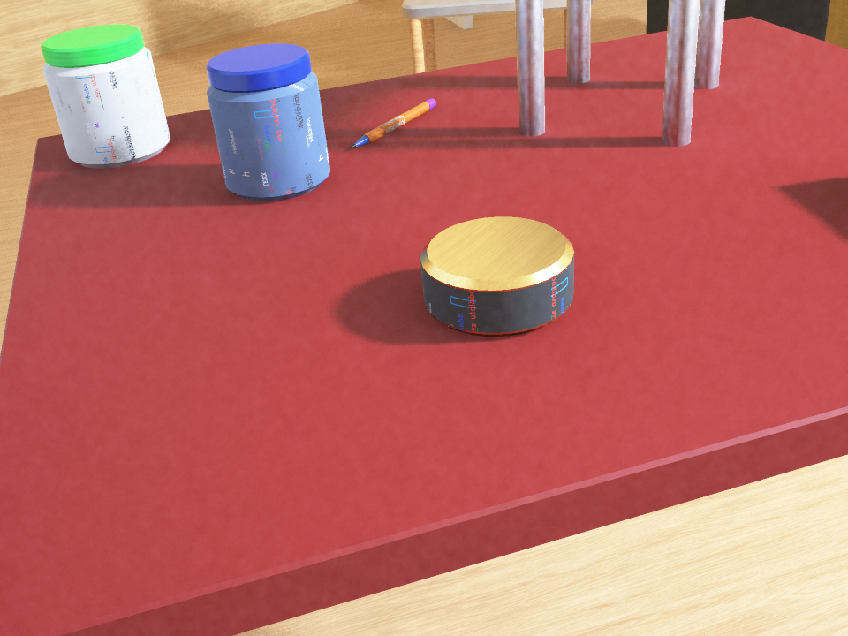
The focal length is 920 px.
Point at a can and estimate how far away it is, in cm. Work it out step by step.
Position in the image: (497, 276)
Opposite edges: (422, 276), (573, 276)
Span in the image = 573 - 422 = 151 px
Physical span ≈ 8.2 cm
Depth = focal length · physical span / span in the image = 920 · 8.2 / 151 = 50.0 cm
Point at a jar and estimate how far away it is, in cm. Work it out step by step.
Position in the image: (268, 121)
Opposite edges: (253, 45), (284, 199)
Span in the image = √((284 - 253)² + (199 - 45)²) = 157 px
Physical span ≈ 11.6 cm
Depth = focal length · physical span / span in the image = 920 · 11.6 / 157 = 68.0 cm
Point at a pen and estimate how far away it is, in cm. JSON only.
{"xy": [396, 123], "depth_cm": 79.0}
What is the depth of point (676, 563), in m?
1.222
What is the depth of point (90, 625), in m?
0.350
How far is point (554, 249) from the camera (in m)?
0.503
